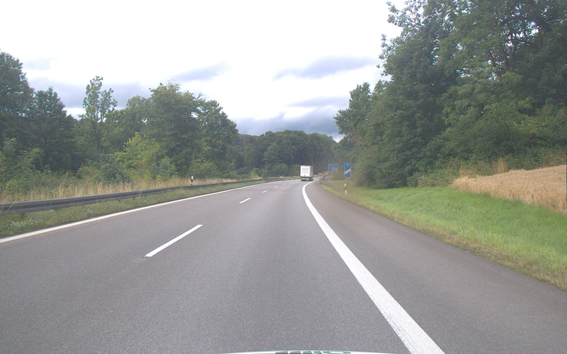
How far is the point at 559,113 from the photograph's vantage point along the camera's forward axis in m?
29.1

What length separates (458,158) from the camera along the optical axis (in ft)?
104

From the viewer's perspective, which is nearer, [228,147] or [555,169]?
[555,169]

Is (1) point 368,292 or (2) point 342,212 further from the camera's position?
(2) point 342,212

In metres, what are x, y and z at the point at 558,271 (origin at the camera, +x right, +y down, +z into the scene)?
(4.30, 1.48, 7.59)

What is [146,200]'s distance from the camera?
78.1 feet

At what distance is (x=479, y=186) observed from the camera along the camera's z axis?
2142 cm

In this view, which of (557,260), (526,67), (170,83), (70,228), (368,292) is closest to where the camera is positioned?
(368,292)

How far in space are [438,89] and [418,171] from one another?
6.72m

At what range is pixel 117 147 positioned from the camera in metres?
78.9

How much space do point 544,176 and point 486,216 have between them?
802 cm

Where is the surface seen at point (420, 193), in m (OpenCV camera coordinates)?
(6.59, 0.92, 23.72)

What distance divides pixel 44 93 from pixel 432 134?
56.5m

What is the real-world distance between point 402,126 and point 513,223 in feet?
83.7

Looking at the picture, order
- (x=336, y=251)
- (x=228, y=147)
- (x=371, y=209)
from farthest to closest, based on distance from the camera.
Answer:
(x=228, y=147)
(x=371, y=209)
(x=336, y=251)

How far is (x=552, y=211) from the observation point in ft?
47.4

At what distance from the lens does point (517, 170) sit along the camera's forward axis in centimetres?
2530

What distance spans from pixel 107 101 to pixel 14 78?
14418mm

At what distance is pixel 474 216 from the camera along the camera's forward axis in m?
14.9

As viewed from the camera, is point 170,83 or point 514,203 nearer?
point 514,203

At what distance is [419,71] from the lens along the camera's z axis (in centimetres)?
3681

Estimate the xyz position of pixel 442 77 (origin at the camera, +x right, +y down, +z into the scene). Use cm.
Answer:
(1195, -718, 3700)

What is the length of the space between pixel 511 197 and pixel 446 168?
17050mm
